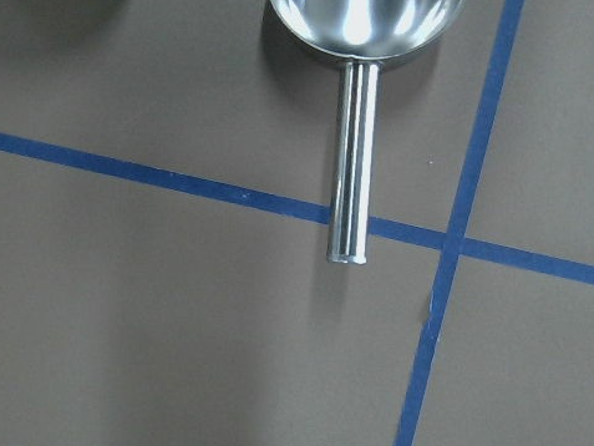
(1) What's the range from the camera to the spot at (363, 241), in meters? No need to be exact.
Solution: 0.27 meters
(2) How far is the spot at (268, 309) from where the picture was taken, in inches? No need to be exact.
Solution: 13 inches
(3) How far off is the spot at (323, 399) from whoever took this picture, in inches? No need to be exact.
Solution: 13 inches
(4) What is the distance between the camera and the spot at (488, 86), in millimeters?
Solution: 317 millimeters
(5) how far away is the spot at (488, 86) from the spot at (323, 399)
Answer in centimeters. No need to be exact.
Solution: 20 centimeters
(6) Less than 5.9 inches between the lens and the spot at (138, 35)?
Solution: no
